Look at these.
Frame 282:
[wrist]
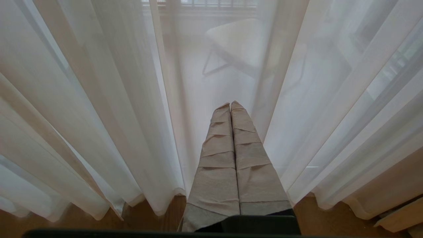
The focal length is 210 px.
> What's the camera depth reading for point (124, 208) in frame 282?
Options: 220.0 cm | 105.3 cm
105.3 cm
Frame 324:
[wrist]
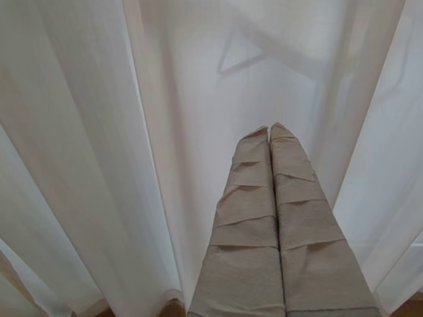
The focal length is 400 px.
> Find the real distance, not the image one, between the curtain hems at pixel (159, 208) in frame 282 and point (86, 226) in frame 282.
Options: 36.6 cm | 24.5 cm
36.6 cm
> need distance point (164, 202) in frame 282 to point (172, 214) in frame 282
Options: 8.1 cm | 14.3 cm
8.1 cm
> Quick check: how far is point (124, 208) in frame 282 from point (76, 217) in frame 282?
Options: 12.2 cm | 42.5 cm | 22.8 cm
22.8 cm
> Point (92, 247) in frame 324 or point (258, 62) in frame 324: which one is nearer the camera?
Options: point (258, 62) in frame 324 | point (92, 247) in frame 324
point (258, 62) in frame 324
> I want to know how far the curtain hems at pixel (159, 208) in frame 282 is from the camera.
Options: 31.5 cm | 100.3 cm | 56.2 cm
100.3 cm
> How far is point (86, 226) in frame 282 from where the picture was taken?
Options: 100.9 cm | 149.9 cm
100.9 cm
